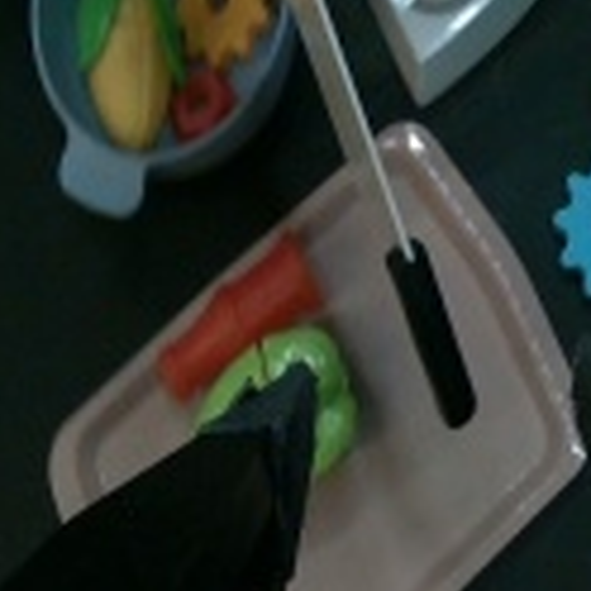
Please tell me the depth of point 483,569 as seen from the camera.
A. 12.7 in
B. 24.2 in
A. 12.7 in
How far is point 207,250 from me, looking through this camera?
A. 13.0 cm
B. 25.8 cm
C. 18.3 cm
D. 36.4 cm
D. 36.4 cm
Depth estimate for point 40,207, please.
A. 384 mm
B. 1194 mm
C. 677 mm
A. 384 mm
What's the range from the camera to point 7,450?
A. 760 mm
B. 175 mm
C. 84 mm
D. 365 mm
D. 365 mm
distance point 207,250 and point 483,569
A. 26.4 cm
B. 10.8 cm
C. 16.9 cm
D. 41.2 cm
C. 16.9 cm
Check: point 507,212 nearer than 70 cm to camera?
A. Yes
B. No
A. Yes
